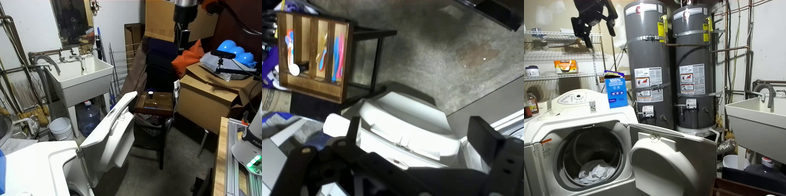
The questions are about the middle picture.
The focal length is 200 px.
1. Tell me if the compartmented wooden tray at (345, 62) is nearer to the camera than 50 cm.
No
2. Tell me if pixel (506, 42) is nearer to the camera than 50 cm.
No
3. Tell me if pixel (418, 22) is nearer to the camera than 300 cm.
Yes
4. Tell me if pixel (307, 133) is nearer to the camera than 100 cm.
No
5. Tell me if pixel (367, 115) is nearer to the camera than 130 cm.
Yes
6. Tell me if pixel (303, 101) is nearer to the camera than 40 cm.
No
